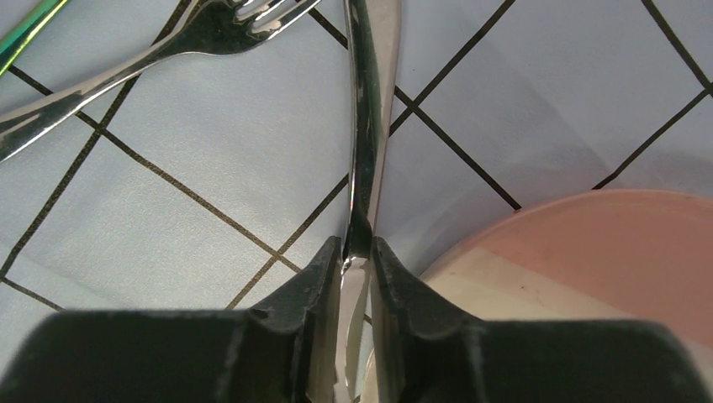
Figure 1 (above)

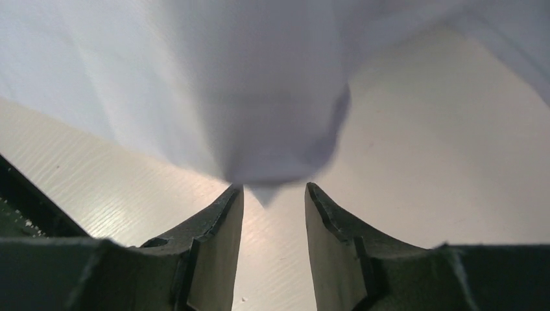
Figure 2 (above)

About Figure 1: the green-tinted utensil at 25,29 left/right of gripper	left
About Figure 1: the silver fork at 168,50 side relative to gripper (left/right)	left
